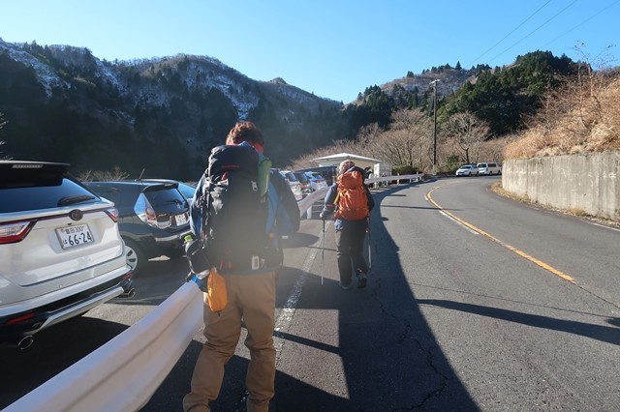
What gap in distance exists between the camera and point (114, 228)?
4555 mm

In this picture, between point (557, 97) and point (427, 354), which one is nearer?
point (427, 354)

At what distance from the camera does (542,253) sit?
298 inches

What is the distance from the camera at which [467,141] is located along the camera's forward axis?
6481 cm

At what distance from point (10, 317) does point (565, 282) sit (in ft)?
20.9

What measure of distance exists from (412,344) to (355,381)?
2.91 ft

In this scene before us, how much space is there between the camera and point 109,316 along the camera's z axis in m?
4.86

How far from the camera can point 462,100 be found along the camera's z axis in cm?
7362

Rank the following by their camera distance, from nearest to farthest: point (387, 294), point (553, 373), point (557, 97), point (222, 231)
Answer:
point (222, 231) < point (553, 373) < point (387, 294) < point (557, 97)

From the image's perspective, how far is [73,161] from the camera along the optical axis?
70.8 m

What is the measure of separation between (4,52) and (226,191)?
9945 centimetres

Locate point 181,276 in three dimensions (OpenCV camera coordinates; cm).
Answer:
(-203, 111, 643)

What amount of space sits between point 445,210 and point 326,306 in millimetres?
11777

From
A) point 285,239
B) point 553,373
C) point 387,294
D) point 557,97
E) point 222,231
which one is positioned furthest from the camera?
point 557,97

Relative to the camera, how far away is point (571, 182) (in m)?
14.7

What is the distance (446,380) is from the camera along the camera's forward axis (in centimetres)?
316

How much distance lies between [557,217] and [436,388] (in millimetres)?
12453

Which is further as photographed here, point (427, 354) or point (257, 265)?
point (427, 354)

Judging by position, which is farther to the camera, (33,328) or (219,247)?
(33,328)

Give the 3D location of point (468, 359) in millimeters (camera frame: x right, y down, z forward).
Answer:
(1358, 1316, 3488)

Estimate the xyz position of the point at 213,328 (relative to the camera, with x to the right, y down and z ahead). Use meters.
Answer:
(-0.63, 0.80, 2.64)

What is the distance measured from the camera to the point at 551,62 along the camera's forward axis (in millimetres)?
75938

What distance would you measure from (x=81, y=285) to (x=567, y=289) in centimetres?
572
